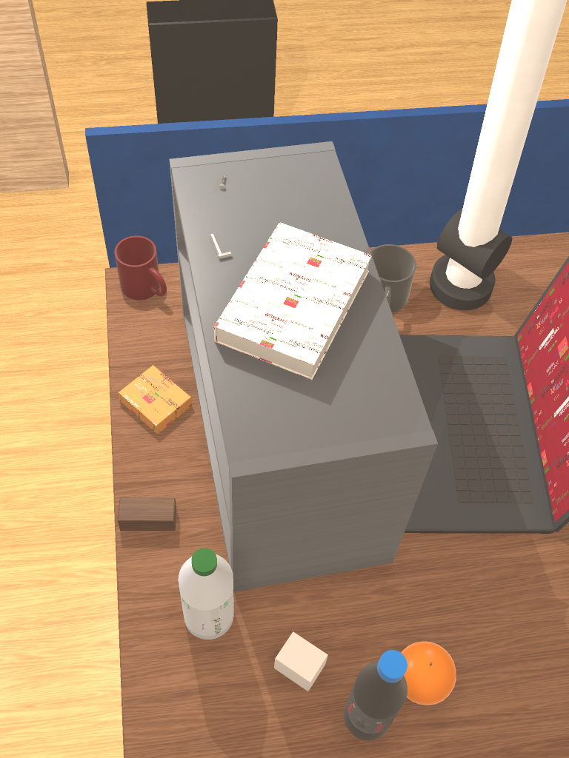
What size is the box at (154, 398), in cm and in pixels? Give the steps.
Physical size ≈ 9.1 cm
Edges: (134, 380), (176, 418)
Size in pixels = √((176 − 134)² + (418 − 380)²) = 57 px
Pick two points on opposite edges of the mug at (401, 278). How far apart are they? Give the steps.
Physical size ≈ 9.7 cm
Edges: (389, 244), (408, 299)
Size in pixels = √((408 − 389)² + (299 − 244)²) = 58 px
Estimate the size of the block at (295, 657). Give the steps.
Physical size ≈ 5.6 cm
Edges: (281, 648), (319, 673)
Size in pixels = √((319 − 281)² + (673 − 648)²) = 45 px
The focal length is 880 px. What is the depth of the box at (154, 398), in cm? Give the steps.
Depth = focal length × physical size / size in pixels = 880 × 9.1 / 57 = 140.5 cm
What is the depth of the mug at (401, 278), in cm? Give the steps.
Depth = focal length × physical size / size in pixels = 880 × 9.7 / 58 = 147.2 cm
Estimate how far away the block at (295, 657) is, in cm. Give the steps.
Depth = focal length × physical size / size in pixels = 880 × 5.6 / 45 = 109.5 cm
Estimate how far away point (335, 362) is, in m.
1.013
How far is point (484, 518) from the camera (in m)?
1.270
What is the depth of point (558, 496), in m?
1.259
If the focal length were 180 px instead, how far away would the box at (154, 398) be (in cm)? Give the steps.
Depth = focal length × physical size / size in pixels = 180 × 9.1 / 57 = 28.7 cm
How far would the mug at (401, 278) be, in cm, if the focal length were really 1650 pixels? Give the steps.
Depth = focal length × physical size / size in pixels = 1650 × 9.7 / 58 = 275.9 cm
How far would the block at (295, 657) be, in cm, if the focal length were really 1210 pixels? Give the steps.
Depth = focal length × physical size / size in pixels = 1210 × 5.6 / 45 = 150.6 cm
